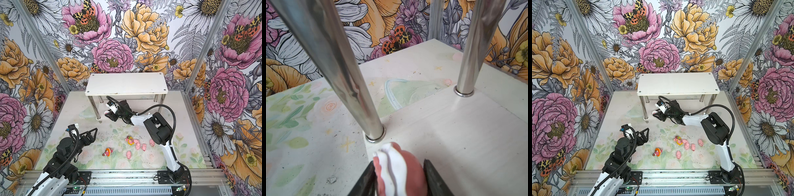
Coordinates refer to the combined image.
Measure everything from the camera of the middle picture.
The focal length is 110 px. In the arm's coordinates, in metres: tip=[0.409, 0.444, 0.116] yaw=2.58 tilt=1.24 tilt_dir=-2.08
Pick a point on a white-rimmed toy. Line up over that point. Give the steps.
White-rimmed toy: at (388, 162)
Going straight down, the gripper lands at: (398, 166)
Offset right in the image ≈ -0.003 m
Offset up in the image ≈ -0.004 m
Image right, in the arm's axes = (cos(yaw), sin(yaw)) = (cos(2.58), sin(2.58)) = (-0.846, 0.533)
Image up, in the arm's axes = (-sin(yaw), cos(yaw)) = (-0.533, -0.846)
Move = offset right × image right + offset up × image up = -0.003 × (-0.846, 0.533) + (-0.004) × (-0.533, -0.846) = (0.005, 0.002) m
Goal = tip + move = (0.409, 0.444) + (0.005, 0.002) = (0.414, 0.446) m
Distance to move = √(0.005² + 0.002²) = 0.005 m
Lined up before moving (within 0.02 m)? 0.005 < 0.02, so yes
